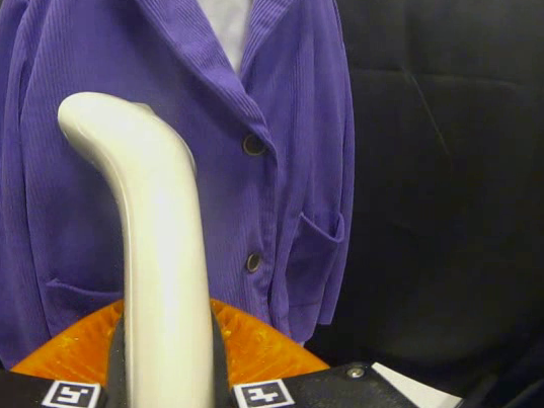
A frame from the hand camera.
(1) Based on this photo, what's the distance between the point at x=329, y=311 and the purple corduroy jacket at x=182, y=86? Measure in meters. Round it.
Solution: Close to 0.41 meters.
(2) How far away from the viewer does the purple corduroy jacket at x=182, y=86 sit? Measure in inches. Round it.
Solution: It's 9 inches away.
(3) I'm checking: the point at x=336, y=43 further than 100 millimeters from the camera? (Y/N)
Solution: Y
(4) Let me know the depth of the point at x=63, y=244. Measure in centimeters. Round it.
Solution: Maybe 21 centimeters.
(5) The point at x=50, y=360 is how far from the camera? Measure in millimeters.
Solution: Roughly 74 millimeters.
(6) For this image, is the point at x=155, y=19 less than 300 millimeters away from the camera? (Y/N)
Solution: Y
